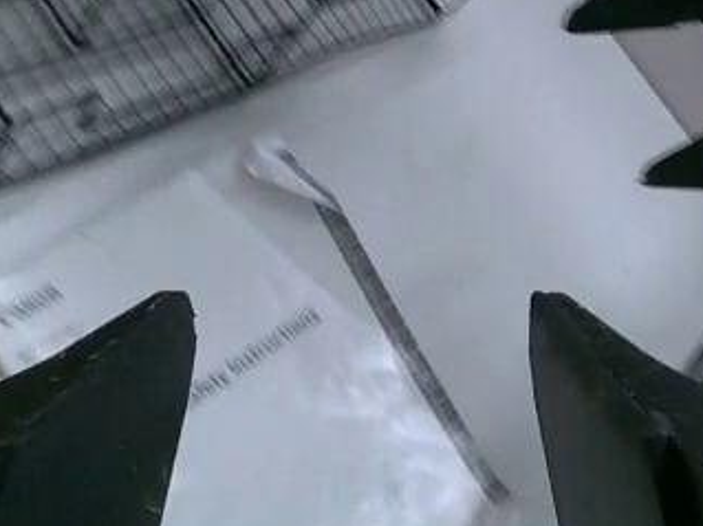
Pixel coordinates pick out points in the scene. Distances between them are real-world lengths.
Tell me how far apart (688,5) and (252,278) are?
0.860 feet

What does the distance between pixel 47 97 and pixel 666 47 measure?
57.9 cm

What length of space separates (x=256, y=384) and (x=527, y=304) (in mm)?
217

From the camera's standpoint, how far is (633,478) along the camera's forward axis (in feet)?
0.279

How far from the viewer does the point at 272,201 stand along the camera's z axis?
0.506 m

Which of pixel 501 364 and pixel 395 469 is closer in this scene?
pixel 395 469

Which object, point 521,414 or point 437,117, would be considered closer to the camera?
point 521,414

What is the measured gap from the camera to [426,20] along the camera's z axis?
65.8cm

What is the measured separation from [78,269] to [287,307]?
114mm

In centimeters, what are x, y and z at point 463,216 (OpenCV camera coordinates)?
(7.7, -3.2, 58.7)

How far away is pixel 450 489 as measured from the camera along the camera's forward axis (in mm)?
487

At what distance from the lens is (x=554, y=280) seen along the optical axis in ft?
2.004

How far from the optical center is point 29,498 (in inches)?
3.33

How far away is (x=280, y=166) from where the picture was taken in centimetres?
50.7

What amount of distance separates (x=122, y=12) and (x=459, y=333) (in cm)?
28.0

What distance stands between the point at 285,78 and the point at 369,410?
0.219m

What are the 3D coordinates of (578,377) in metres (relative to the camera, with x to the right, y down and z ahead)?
(0.029, 0.014, 0.109)

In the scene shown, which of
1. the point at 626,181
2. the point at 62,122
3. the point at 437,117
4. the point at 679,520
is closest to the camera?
the point at 679,520

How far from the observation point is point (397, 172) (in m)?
0.571

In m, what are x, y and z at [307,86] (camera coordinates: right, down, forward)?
(-0.028, -0.115, 0.560)

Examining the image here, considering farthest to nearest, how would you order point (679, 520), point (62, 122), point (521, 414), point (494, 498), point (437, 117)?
point (437, 117) → point (521, 414) → point (494, 498) → point (62, 122) → point (679, 520)

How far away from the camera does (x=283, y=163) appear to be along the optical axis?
0.507m
